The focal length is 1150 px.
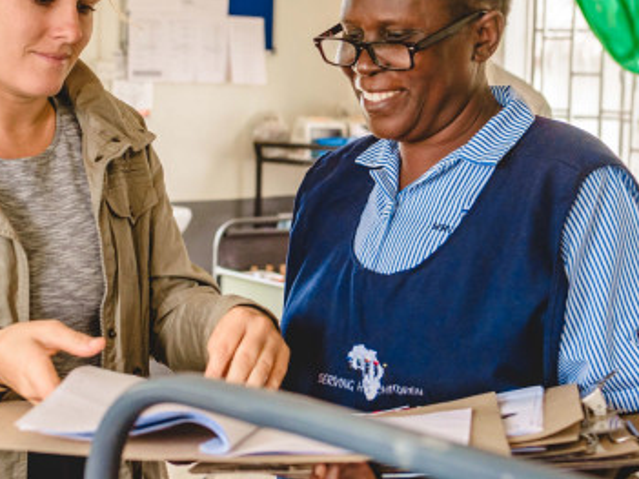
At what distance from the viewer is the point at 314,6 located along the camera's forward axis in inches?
245

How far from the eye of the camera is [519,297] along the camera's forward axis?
1.21 m

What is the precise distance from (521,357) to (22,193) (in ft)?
1.94

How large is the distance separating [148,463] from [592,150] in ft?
2.06

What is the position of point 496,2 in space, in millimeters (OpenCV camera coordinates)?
(202, -273, 1346)

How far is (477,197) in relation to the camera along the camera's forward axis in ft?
4.11

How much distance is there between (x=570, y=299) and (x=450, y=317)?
0.12 m

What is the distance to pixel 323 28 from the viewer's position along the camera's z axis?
6216 millimetres

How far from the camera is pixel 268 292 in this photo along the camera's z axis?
3893mm

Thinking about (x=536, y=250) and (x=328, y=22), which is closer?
(x=536, y=250)

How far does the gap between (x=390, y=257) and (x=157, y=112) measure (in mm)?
4410

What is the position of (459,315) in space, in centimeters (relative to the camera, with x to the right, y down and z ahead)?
(14, 8, 123)

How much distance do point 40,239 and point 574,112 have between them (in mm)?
4853

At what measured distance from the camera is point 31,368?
106 centimetres

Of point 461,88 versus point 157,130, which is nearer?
point 461,88

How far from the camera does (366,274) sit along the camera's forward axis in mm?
1297

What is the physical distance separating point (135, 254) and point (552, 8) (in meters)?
4.83

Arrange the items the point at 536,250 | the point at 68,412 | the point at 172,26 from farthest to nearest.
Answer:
the point at 172,26 → the point at 536,250 → the point at 68,412

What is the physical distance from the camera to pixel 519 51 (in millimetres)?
5980

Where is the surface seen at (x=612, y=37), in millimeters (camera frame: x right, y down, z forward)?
(1348, -940, 5489)

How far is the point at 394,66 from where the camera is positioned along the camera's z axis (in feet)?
4.19

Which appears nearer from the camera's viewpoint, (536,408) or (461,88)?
(536,408)

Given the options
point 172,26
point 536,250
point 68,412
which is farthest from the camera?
point 172,26
